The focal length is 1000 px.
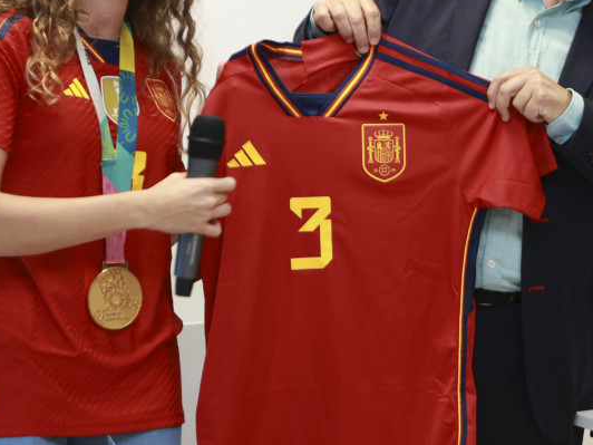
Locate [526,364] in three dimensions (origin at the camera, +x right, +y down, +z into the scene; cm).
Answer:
(38, 23, 166)

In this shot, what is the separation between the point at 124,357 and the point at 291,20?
133 centimetres

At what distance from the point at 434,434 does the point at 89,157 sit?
0.71 metres

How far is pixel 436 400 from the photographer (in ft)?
5.48

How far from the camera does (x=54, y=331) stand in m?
1.43

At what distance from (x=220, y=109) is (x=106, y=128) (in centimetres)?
27

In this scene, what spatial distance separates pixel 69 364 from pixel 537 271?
2.50 ft

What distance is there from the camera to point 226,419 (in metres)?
1.65

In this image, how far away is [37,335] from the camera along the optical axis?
1.42 m

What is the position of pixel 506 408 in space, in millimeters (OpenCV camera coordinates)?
(355, 313, 1704)

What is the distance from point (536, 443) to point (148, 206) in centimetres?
79

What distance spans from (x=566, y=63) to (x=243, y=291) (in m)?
0.69

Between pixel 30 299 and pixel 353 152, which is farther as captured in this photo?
pixel 353 152

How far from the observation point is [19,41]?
140 centimetres

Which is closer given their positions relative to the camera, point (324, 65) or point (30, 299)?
point (30, 299)

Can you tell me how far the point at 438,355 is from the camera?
1682mm

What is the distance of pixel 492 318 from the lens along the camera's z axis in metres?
1.70

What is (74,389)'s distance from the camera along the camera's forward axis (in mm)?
1426

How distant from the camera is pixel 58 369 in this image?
1.41m

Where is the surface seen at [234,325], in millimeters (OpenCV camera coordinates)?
(-99, 165, 1658)

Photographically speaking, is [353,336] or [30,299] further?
[353,336]
